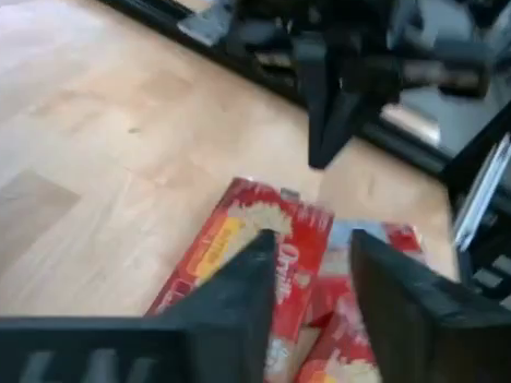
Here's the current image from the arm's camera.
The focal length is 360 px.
(1) After going 9 centimeters forward, am I still short of the popcorn bag located at (254, 208)?
Solution: Yes
(2) Does the hand's line of travel pass the popcorn bag located at (254, 208) at a distance of 5 centimeters or less?
Solution: No
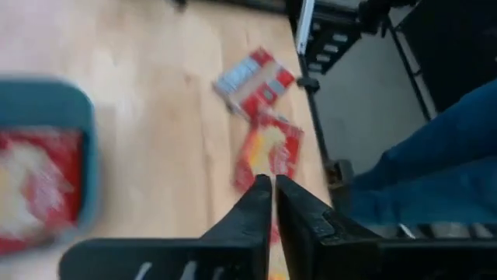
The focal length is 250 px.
(3) After going 32 centimeters forward, am I still short of the red snack packet located at (40, 154)?
Solution: No
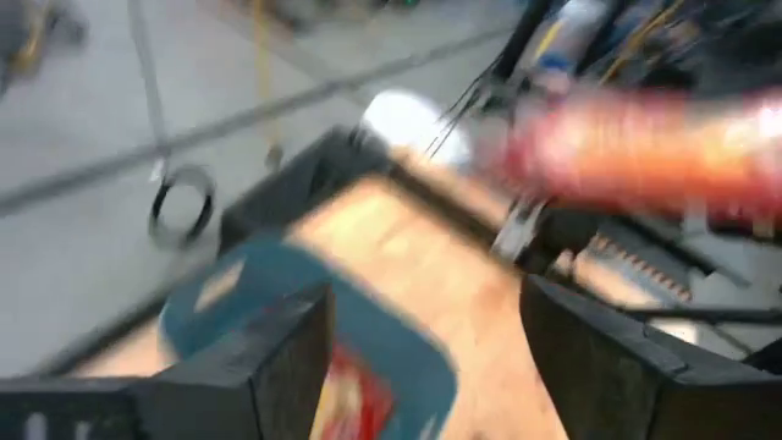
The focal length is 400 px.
(4) After going 21 centimeters forward, am I still short of the teal-blue plastic bin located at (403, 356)?
Solution: Yes
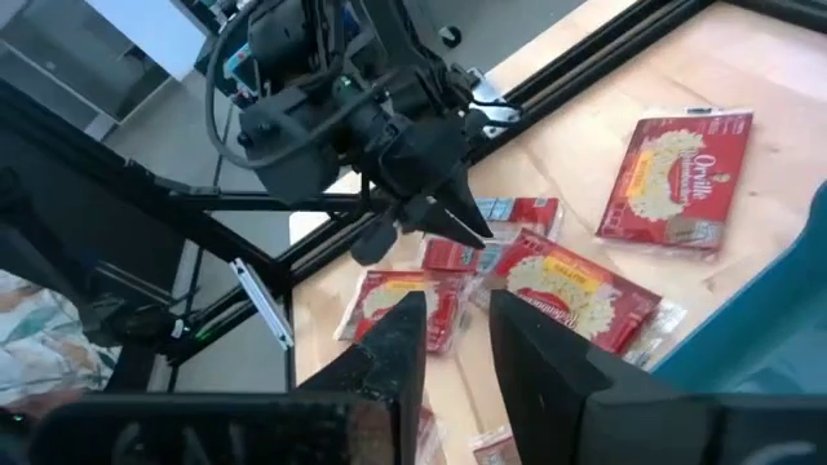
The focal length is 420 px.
(5) After going 57 centimeters forward, am I still short of the popcorn bag located at (669, 200)?
Solution: No
